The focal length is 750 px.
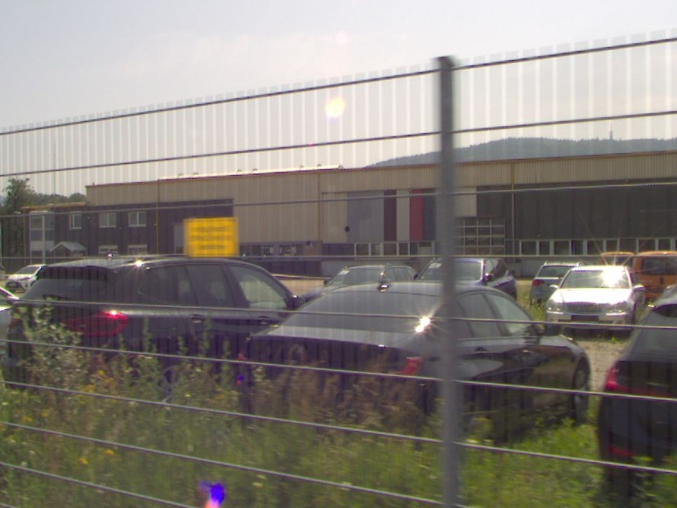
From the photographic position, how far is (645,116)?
7.33 ft

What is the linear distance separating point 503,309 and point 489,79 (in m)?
0.71

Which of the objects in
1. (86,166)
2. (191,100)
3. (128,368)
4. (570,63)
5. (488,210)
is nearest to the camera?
(570,63)

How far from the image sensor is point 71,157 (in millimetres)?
3320

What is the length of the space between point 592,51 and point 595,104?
0.15m

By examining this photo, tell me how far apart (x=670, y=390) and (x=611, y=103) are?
2762mm

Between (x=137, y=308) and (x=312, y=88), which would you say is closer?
(x=312, y=88)

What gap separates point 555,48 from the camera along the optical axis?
234 cm

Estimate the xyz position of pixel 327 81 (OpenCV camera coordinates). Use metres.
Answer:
(-0.05, -0.58, 2.65)

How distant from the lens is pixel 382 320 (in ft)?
8.53

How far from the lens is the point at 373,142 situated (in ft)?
8.56

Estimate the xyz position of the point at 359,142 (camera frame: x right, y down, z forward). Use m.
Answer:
(0.07, -0.37, 2.64)

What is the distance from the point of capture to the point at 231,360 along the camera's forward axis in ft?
17.3

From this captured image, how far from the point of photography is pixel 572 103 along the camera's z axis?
91.6 inches

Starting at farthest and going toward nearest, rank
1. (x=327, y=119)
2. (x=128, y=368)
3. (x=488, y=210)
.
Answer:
(x=128, y=368), (x=327, y=119), (x=488, y=210)

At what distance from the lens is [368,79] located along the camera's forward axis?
2.61 meters

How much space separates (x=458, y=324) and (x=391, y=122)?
69 centimetres

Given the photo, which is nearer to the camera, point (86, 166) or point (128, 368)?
point (86, 166)

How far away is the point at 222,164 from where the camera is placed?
9.59 feet

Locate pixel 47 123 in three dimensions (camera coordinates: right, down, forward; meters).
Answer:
(-1.37, -0.59, 3.40)

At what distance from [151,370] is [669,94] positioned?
383 cm

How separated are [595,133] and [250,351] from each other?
3.97 m

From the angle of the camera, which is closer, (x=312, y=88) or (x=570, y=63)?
(x=570, y=63)
